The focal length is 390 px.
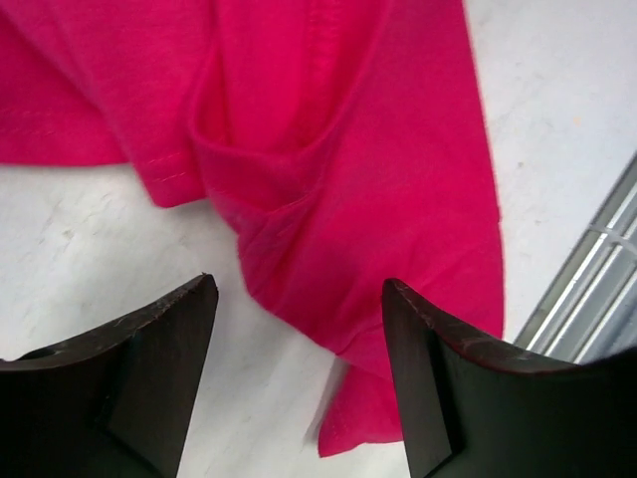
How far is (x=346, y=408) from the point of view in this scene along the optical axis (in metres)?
0.203

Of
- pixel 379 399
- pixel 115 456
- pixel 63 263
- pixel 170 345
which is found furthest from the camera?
pixel 379 399

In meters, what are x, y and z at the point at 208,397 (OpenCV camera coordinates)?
(-0.051, 0.076, 0.192)

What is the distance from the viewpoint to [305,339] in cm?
19.9

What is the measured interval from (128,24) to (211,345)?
13.4 cm

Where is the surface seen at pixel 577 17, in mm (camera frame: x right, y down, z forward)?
(135, -114, 196)

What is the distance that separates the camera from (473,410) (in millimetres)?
64

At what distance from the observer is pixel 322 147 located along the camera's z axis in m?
0.144

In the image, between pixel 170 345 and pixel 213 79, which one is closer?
pixel 170 345

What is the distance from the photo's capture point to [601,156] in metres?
0.225

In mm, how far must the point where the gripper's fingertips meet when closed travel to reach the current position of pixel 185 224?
57

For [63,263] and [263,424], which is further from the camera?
[263,424]

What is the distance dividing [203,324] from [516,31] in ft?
0.645

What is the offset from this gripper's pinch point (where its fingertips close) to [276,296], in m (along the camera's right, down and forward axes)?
(-0.009, 0.006, 0.014)

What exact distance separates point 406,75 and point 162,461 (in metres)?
0.158

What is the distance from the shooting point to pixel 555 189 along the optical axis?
0.221m

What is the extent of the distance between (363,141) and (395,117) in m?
0.018

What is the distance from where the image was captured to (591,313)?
0.259m

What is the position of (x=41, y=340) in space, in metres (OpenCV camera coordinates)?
(-0.113, 0.041, 0.162)

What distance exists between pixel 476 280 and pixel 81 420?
16.5cm

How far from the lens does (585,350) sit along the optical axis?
0.267 m

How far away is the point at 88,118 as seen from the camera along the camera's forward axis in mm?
143

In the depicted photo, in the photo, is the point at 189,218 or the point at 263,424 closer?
the point at 189,218

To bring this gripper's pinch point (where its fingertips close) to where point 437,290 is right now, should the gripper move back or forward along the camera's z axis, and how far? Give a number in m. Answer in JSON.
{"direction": "forward", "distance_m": 0.027}

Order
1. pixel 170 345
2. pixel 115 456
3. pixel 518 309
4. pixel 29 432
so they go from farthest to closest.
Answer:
1. pixel 518 309
2. pixel 170 345
3. pixel 115 456
4. pixel 29 432

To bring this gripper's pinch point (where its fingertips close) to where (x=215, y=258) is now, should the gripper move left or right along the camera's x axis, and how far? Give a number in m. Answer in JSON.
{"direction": "left", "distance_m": 0.037}

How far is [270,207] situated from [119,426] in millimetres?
86
